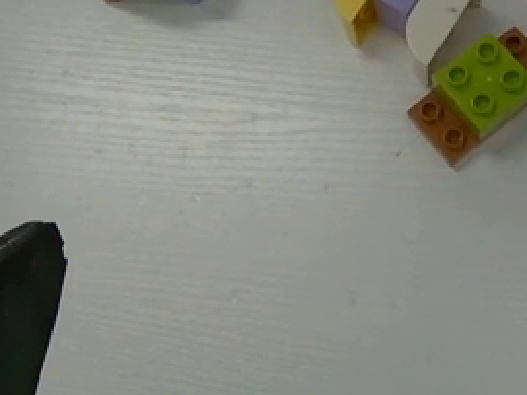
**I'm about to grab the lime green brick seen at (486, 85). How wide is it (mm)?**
Maybe 32 millimeters.

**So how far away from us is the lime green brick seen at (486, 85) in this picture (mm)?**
Roughly 340 millimeters from the viewpoint.

